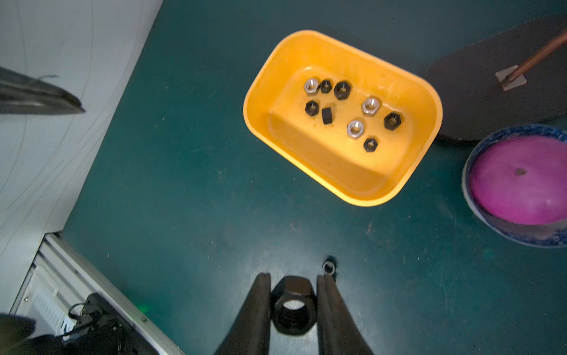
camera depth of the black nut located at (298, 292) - 8.0 centimeters.
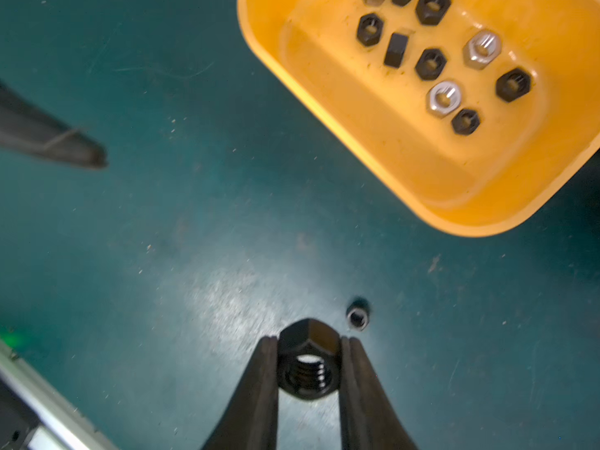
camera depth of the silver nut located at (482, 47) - 22.4 centimeters.
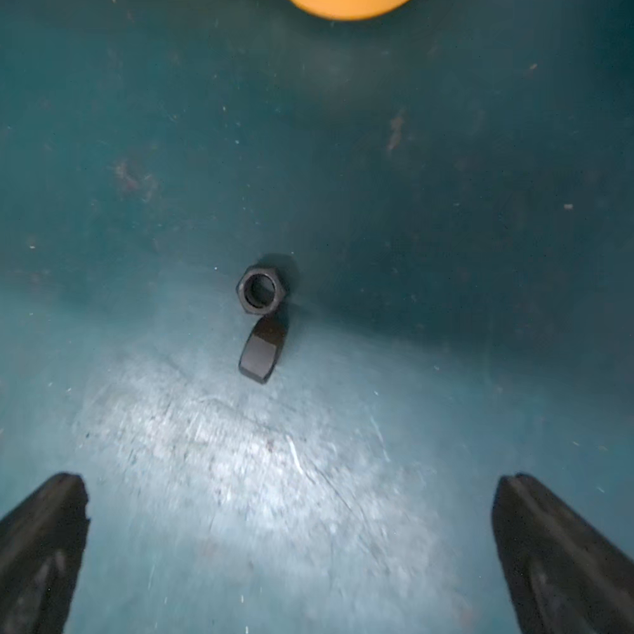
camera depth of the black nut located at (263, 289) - 17.5 centimeters.
